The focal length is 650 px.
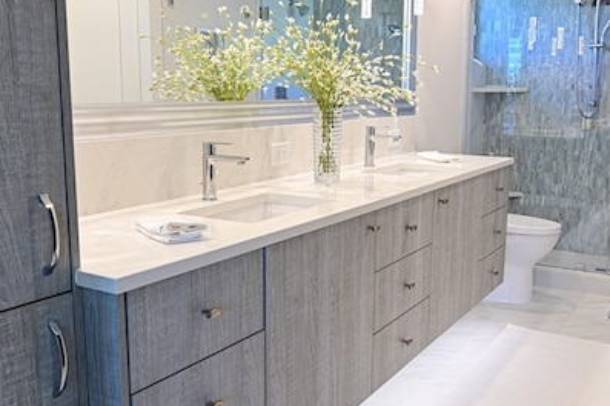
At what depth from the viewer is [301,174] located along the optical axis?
2.68m

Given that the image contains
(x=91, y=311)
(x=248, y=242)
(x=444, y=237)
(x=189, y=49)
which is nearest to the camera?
(x=91, y=311)

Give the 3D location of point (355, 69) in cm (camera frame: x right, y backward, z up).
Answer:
(20, -252, 52)

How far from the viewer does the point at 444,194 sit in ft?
8.63

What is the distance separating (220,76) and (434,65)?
1.94 metres

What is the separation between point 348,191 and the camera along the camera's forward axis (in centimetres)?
226

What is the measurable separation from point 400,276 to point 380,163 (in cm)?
97

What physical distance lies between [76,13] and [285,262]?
89 cm

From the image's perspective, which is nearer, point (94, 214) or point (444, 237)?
point (94, 214)

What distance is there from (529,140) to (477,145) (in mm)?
416

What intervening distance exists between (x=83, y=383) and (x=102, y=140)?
771 millimetres

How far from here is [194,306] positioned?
1411 mm

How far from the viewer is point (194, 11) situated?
2156 mm

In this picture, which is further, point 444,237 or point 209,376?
point 444,237

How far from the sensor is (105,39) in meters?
1.85

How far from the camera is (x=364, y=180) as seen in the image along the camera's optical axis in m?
2.55

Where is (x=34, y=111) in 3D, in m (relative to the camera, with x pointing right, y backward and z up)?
(-0.49, -1.16, 0.17)

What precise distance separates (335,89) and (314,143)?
226 millimetres

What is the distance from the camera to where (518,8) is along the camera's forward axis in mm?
4684

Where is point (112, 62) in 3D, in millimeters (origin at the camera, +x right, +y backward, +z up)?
(-560, -1877, 410)

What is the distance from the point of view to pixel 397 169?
10.0 ft

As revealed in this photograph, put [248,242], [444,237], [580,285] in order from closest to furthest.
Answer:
[248,242], [444,237], [580,285]
